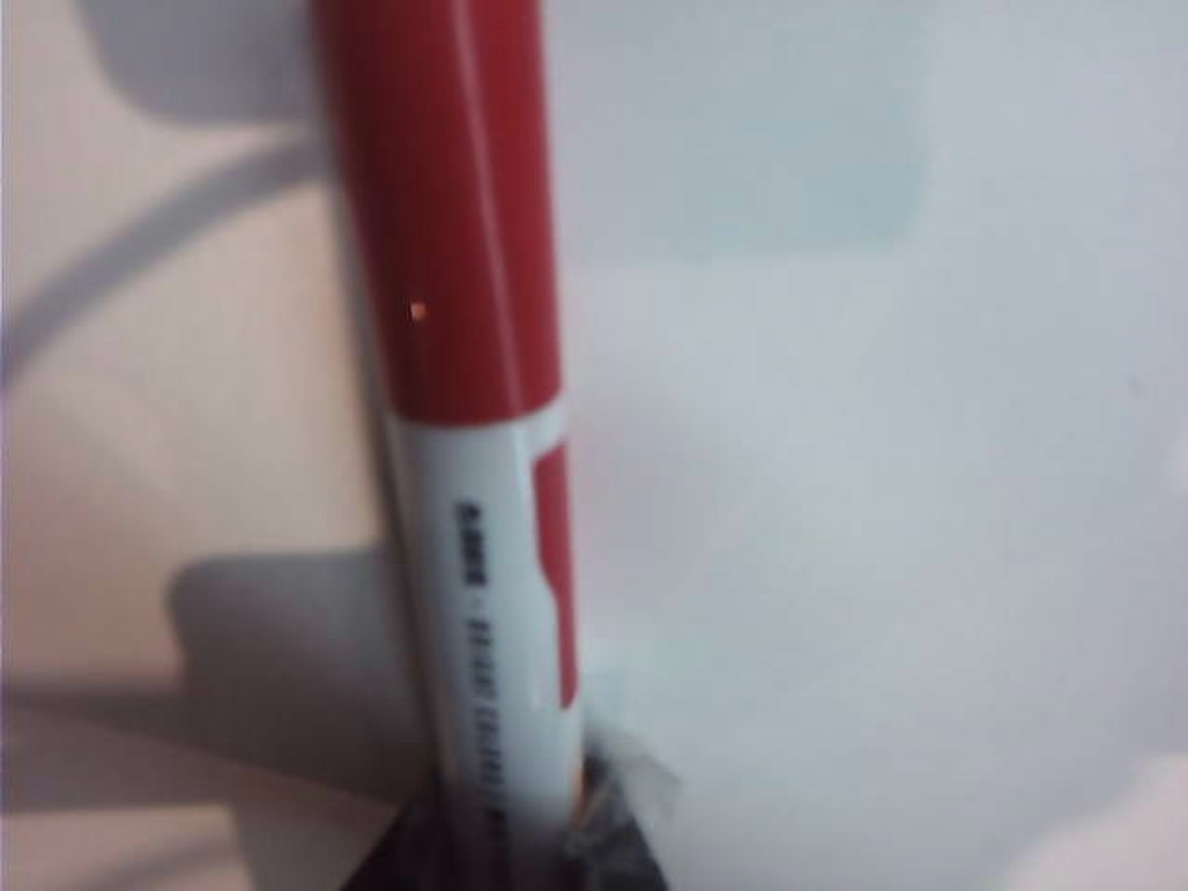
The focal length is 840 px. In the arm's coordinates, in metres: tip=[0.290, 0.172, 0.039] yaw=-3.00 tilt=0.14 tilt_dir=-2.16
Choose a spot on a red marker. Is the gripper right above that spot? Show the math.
Red marker: pixel (435, 78)
Spot straight below the gripper: (525, 771)
Gap right in the picture ≈ -0.004 m
Gap up in the picture ≈ 0.072 m
Picture right, in the arm's axes = (cos(yaw), sin(yaw)) = (cos(-3.00), sin(-3.00)) = (-0.990, -0.141)
Picture up, in the arm's axes = (-sin(yaw), cos(yaw)) = (0.141, -0.990)
Move = gap right × picture right + gap up × picture up = -0.004 × (-0.990, -0.141) + 0.072 × (0.141, -0.990) = (0.014, -0.071) m
New position = tip + move = (0.290, 0.172) + (0.014, -0.071) = (0.304, 0.101) m
Distance to move = √(0.014² + (-0.071)²) = 0.072 m
Lined up (within 0.02 m)? 0.072 ≥ 0.02, so no
